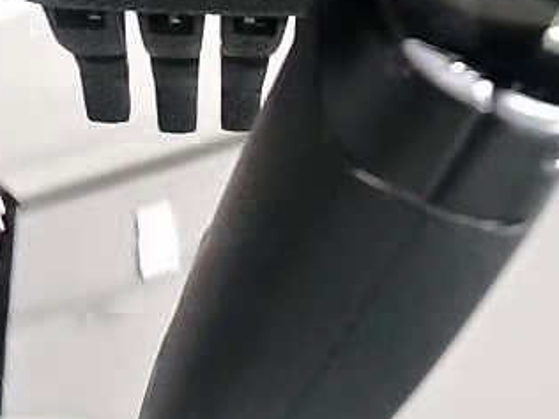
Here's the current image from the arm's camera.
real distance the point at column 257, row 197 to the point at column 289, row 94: 1.6 cm
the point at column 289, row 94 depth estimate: 7.2 cm
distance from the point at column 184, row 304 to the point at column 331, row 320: 3.2 cm
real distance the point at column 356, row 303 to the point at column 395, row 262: 0.9 cm
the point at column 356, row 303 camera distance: 7.8 cm
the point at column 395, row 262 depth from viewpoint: 7.4 cm
